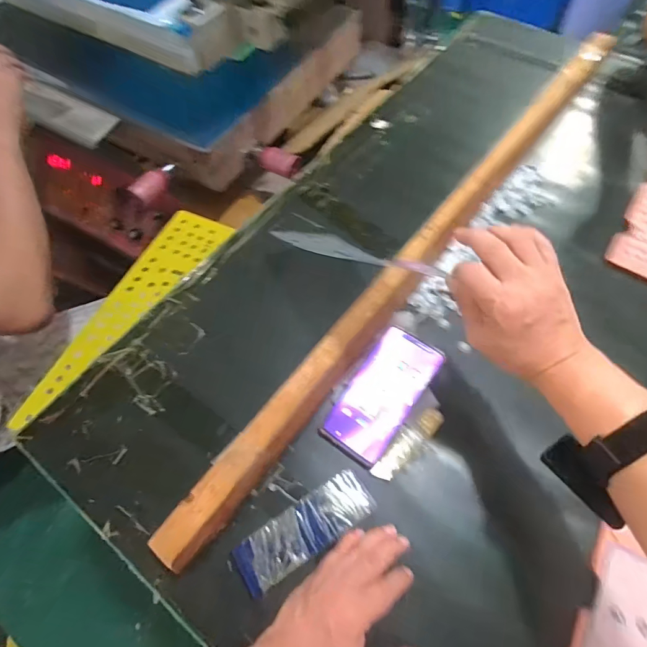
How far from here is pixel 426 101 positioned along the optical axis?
70.8 cm

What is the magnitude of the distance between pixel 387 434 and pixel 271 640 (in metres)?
0.213

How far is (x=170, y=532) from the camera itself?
1.226 feet

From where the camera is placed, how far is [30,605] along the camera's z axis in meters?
1.121

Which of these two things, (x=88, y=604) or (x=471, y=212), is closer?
(x=471, y=212)

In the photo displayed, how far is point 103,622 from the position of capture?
1.223 meters

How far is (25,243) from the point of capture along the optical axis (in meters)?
0.518

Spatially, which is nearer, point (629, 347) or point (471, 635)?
point (471, 635)

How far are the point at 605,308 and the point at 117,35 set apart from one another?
77.3 cm

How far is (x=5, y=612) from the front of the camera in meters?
1.094

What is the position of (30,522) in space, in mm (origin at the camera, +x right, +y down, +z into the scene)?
(-871, 591, 1169)

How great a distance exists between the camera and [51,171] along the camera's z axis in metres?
0.880

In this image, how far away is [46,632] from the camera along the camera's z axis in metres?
1.135

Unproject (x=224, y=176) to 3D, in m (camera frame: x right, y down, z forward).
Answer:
(-0.172, -0.256, 0.683)

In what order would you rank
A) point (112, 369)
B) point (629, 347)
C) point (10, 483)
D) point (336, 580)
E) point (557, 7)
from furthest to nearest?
point (557, 7) → point (10, 483) → point (629, 347) → point (112, 369) → point (336, 580)

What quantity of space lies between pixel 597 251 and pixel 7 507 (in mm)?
1574

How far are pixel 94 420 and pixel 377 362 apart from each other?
1.148 ft

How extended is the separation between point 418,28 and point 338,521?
3.704ft

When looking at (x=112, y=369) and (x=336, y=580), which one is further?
(x=112, y=369)

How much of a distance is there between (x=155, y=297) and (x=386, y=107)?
0.532 m

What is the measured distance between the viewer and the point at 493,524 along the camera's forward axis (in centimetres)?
40.9

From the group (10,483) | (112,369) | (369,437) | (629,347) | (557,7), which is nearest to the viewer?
(369,437)

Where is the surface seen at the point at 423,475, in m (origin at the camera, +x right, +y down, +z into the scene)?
(0.109, 0.166, 0.430)
